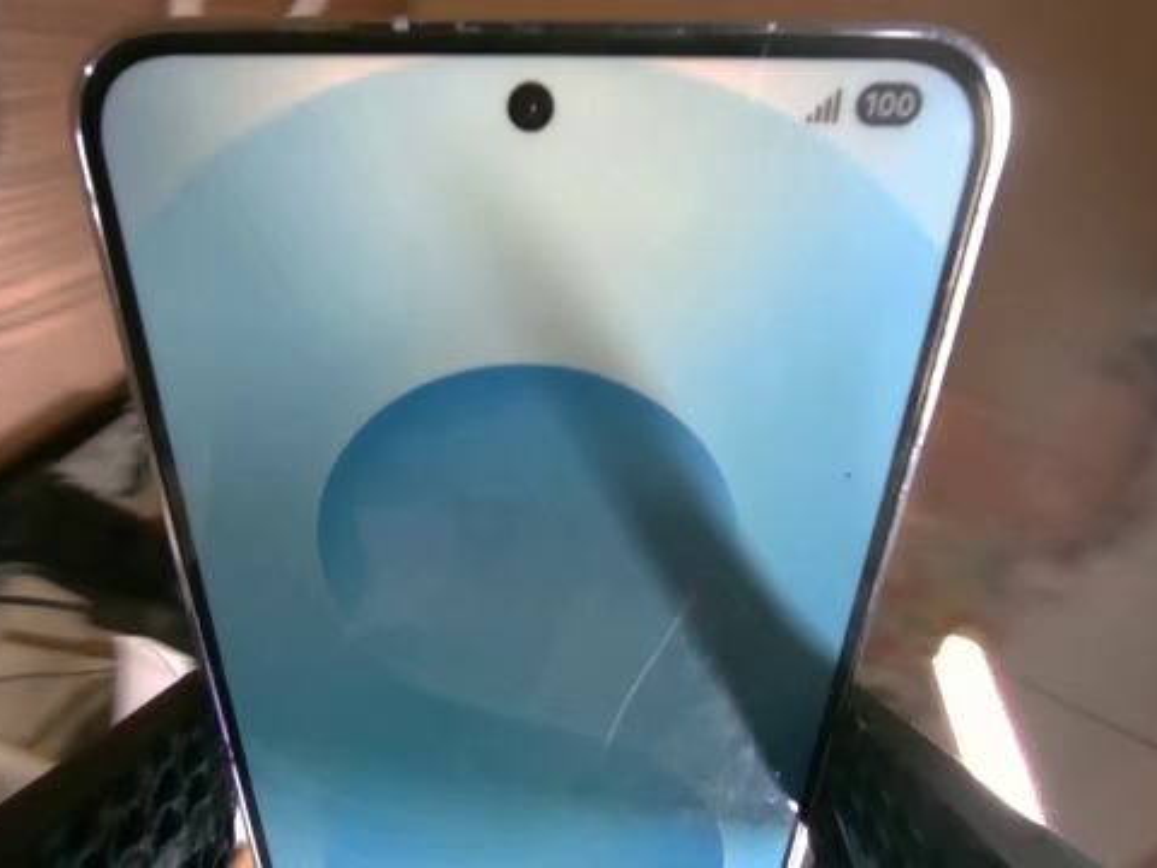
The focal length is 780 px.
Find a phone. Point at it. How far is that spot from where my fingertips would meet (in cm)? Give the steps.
Where the fingertips would meet: pixel (517, 713), depth ≈ 9.5 cm
Phone: pixel (541, 268), depth ≈ 6.7 cm
Forward = object depth - fingertip depth = 6.7 - 9.5 = -2.8 cm
Right of the fingertips ≈ 0.2 cm
Down from the fingertips ≈ -4.8 cm
Total distance = √(forward² + right² + down²) = √((-2.8)² + 0.2² + (-4.8)²) = 5.6 cm
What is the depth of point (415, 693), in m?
0.09
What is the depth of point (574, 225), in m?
0.07
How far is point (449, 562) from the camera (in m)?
0.08
